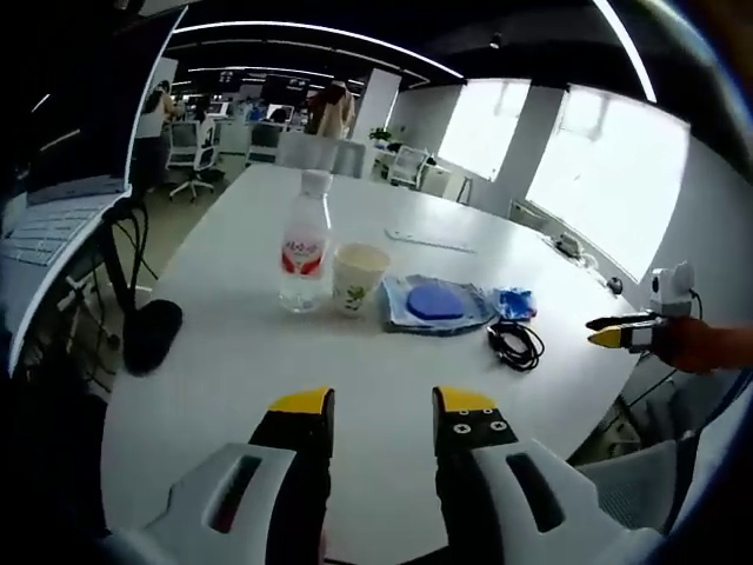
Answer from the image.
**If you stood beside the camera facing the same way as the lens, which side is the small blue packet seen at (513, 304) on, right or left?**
right

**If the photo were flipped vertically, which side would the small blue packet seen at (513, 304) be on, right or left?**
right

